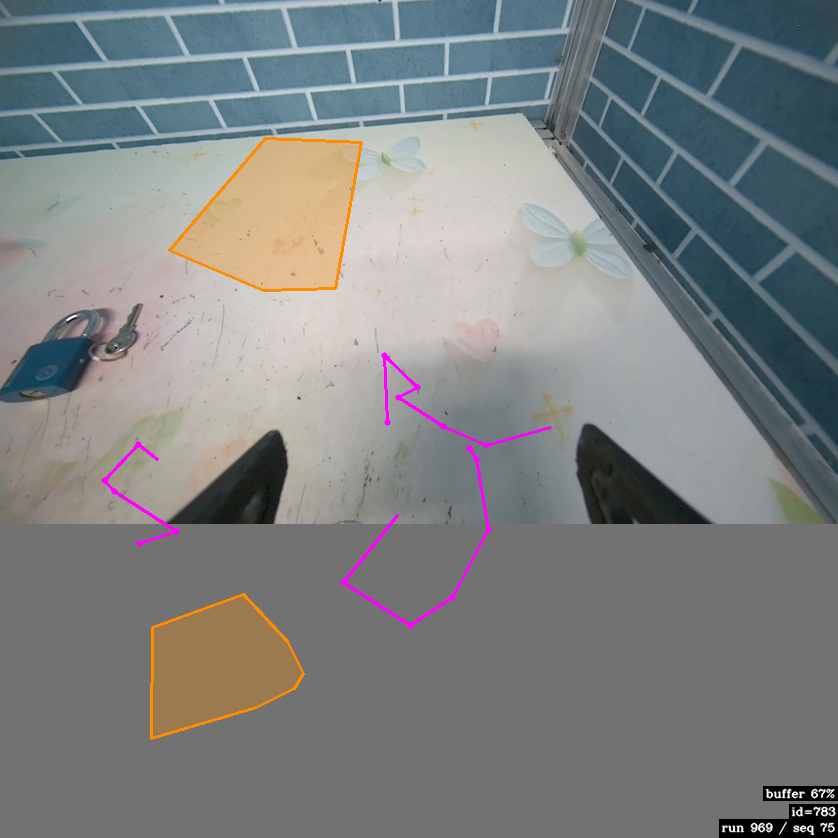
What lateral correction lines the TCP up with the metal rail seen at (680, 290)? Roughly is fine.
Right 255 mm.
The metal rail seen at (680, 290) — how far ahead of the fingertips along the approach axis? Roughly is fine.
191 mm.
